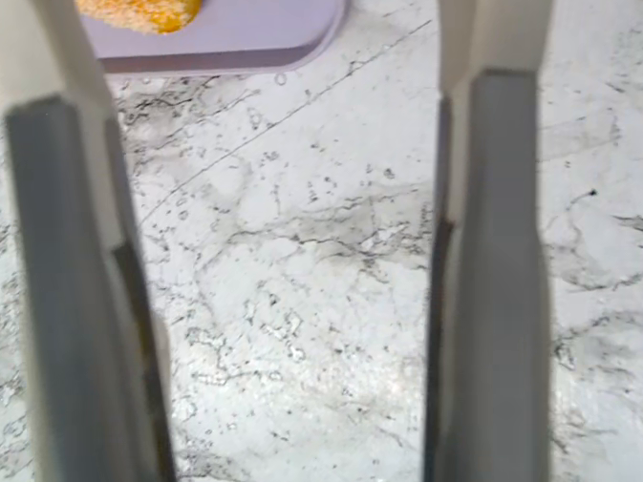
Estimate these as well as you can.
Looking at this photo, what's the depth of the surface at (178, 94)? Give it in metres.

0.317 metres

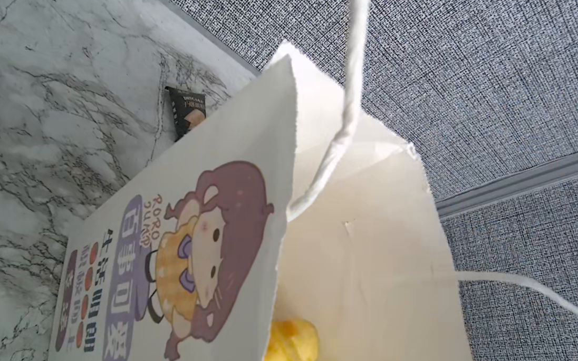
Looking at this photo, what's the depth of the surface at (440, 123)? Give it in metres.

0.752 metres

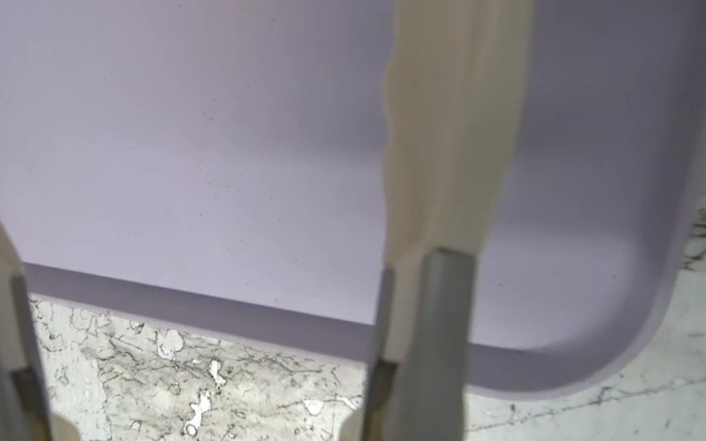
Looking at this photo, what's the depth of the surface at (663, 117)? Give it in metres.

0.155 metres

